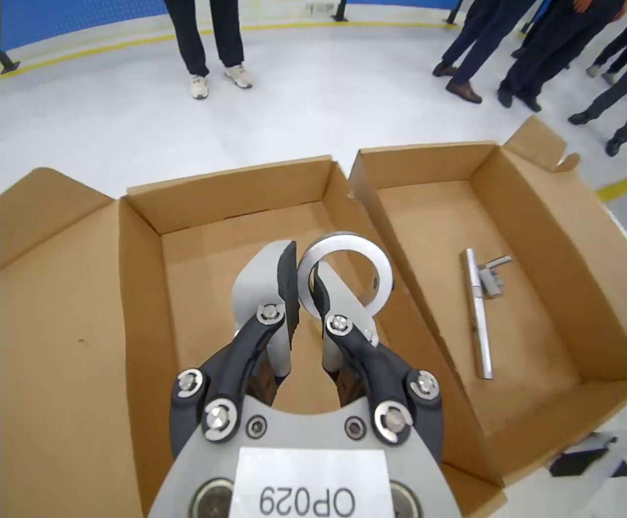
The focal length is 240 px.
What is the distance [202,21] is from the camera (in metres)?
1.657

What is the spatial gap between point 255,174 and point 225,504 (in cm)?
24.3

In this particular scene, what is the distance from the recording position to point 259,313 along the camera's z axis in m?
0.089

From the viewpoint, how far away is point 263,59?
1.579 metres

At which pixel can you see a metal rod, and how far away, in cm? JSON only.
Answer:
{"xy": [477, 323], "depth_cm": 24.8}

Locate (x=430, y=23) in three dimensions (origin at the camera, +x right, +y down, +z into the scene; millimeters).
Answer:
(1294, -2473, 2201)

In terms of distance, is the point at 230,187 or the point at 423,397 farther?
the point at 230,187

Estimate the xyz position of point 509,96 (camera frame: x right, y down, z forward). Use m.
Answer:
(1.587, -1.296, 1.668)

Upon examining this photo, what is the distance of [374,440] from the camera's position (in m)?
0.057

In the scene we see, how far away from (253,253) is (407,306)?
16.7cm

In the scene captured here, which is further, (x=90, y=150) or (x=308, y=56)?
(x=308, y=56)

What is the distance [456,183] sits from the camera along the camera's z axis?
1.137 feet

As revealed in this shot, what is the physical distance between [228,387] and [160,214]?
9.19 inches

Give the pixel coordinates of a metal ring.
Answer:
(343, 243)

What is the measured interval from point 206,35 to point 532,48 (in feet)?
7.753

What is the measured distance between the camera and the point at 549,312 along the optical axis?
0.891 ft

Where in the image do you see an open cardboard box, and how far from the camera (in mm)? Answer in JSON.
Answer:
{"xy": [235, 191], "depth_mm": 249}

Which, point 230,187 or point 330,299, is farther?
point 230,187

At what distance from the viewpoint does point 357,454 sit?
0.053m

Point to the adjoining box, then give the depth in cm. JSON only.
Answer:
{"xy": [426, 162], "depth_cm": 29.8}

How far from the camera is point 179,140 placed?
1.164 m
